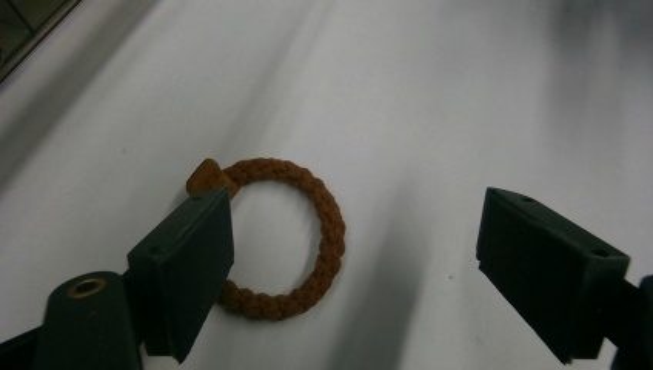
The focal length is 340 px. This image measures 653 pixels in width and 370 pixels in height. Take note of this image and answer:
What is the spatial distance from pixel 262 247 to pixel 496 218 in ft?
0.242

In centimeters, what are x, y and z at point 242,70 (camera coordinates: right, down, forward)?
(-3.6, -4.9, 14.3)

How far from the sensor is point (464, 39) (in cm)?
17.4

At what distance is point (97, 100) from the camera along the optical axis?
12.6 centimetres

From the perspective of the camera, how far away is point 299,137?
0.135 metres

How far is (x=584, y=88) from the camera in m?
0.176

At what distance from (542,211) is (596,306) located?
23 millimetres

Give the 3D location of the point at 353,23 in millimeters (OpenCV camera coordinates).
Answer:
(13, -80, 164)

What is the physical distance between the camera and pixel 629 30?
7.95 inches

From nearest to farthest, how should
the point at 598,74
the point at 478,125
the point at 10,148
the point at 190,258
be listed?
1. the point at 190,258
2. the point at 10,148
3. the point at 478,125
4. the point at 598,74

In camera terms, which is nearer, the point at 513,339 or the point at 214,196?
the point at 214,196

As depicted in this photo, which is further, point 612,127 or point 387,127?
point 612,127

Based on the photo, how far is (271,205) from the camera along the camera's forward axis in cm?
12.2

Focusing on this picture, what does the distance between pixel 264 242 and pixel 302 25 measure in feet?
0.344

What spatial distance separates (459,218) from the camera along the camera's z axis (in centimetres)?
13.4

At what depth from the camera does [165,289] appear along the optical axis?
0.059m

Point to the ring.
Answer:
(298, 232)

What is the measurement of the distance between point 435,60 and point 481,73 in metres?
0.025
